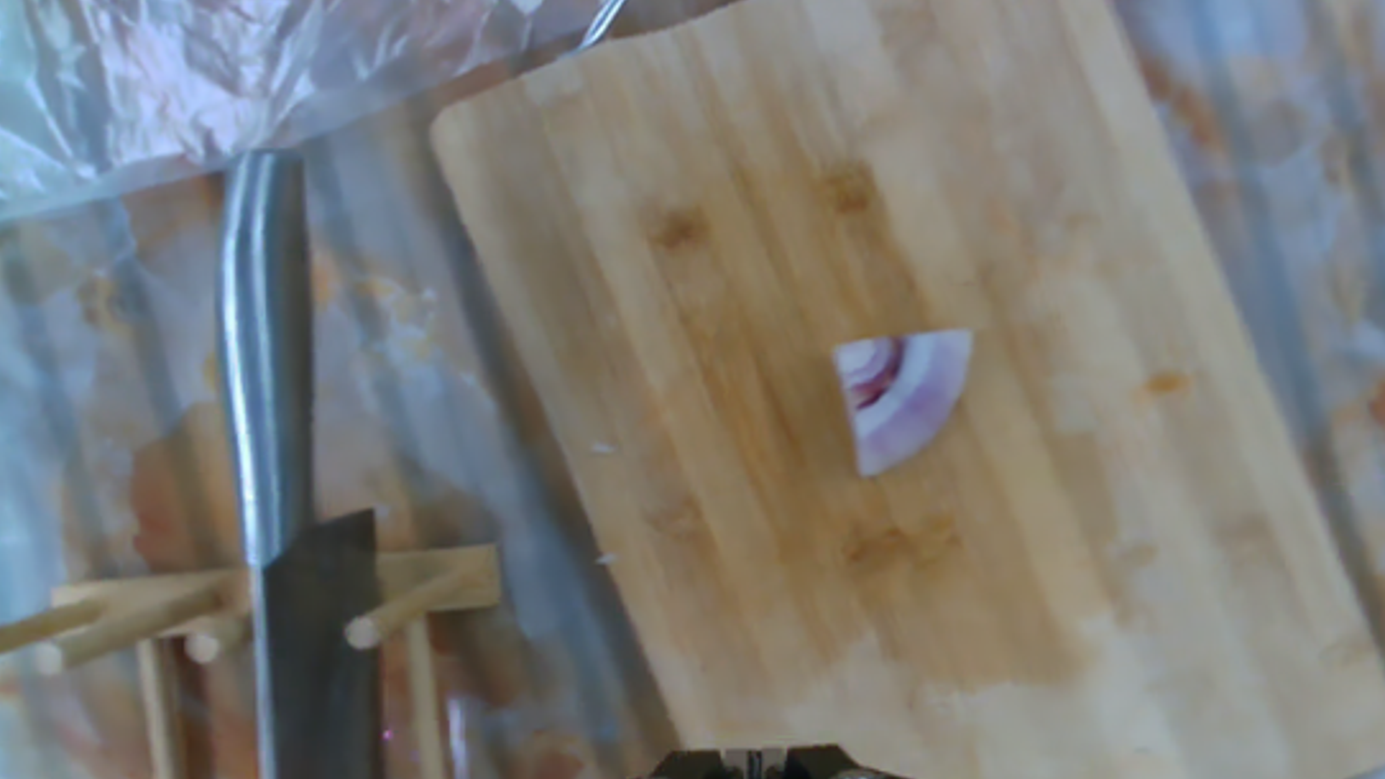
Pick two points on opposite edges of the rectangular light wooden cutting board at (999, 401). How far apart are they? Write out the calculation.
Real span ≈ 23.4 cm
Edge pixels: (612, 562), (1230, 305)
Span in pixels = √((1230 - 612)² + (562 - 305)²) = 669 px
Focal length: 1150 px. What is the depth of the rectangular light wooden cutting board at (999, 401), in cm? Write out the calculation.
Distance from the camera = focal length × real span / span in pixels = 1150 × 23.4 / 669 = 40.2 cm
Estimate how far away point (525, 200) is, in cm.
40.5
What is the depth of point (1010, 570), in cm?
40.5
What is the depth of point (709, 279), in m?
0.404
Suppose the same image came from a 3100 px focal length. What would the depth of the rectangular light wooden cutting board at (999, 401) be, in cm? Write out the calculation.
Distance from the camera = focal length × real span / span in pixels = 3100 × 23.4 / 669 = 108.4 cm
